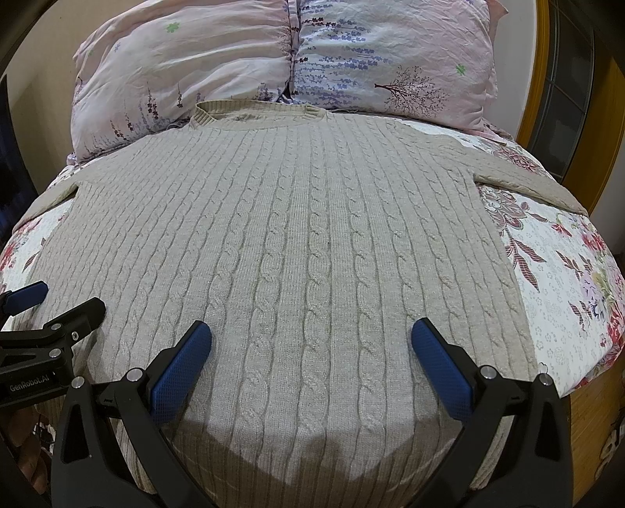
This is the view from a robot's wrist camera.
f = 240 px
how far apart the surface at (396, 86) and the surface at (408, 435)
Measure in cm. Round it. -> Approximately 48 centimetres.
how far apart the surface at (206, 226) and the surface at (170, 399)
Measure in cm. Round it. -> Approximately 12 centimetres.
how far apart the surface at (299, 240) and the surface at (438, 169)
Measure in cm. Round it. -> Approximately 18 centimetres.
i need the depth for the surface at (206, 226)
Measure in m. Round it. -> About 0.16 metres.
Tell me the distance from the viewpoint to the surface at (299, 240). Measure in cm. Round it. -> Its depth is about 15 centimetres.
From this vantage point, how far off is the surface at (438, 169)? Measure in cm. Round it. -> The depth is 22 centimetres.
